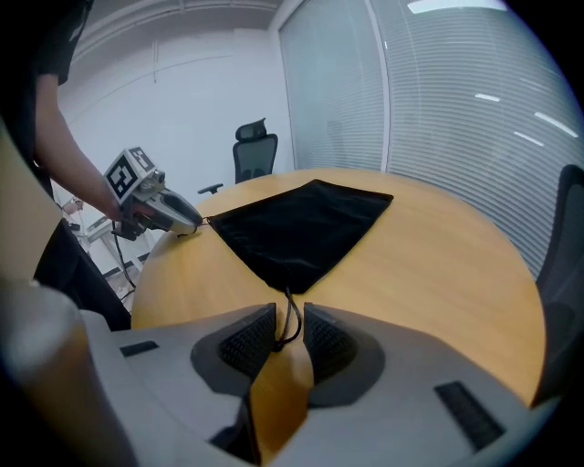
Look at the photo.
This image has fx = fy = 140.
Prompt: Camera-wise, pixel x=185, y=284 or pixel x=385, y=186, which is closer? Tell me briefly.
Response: Looking at pixel x=185, y=284 and pixel x=385, y=186, the camera sits closer to pixel x=185, y=284.

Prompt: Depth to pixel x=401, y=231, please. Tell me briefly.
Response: The distance between the lens and pixel x=401, y=231 is 18.8 centimetres.

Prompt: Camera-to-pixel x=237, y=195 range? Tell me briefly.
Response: Along the camera's viewing axis, pixel x=237, y=195 is 42.2 centimetres out.

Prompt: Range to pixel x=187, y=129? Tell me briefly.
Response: The depth of pixel x=187, y=129 is 95.4 centimetres.

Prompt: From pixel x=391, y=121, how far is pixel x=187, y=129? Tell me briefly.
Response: The estimated distance from pixel x=187, y=129 to pixel x=391, y=121 is 167.2 centimetres.

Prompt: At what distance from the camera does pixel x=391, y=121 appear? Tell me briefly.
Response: Pixel x=391, y=121 appears at a camera distance of 48.7 centimetres.

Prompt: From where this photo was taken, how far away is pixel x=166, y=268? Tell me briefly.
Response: The distance between the lens and pixel x=166, y=268 is 16.1 centimetres.

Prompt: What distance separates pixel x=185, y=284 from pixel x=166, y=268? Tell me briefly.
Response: The 3D distance between pixel x=185, y=284 and pixel x=166, y=268 comes to 6.3 centimetres.

